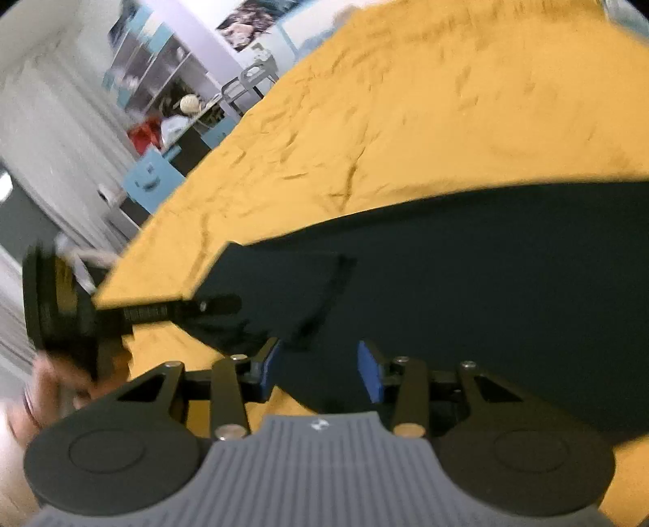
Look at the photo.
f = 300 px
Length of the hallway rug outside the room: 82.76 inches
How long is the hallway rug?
82.76 inches
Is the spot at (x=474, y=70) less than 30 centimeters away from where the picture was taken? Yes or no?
No.
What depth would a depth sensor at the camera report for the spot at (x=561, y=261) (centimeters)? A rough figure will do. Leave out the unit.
17
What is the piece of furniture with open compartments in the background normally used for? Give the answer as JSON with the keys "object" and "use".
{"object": "shelves", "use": "storing and displaying things"}
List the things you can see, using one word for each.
Gripper, garment, bedspread, hand, curtain, shelves, desk, chair
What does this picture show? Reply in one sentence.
A gripper reaches toward a folded black garment on a yellow bed cover, with a hand holding another black device at the left and a desk and shelves in the background.
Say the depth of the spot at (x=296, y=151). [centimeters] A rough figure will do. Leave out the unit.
65
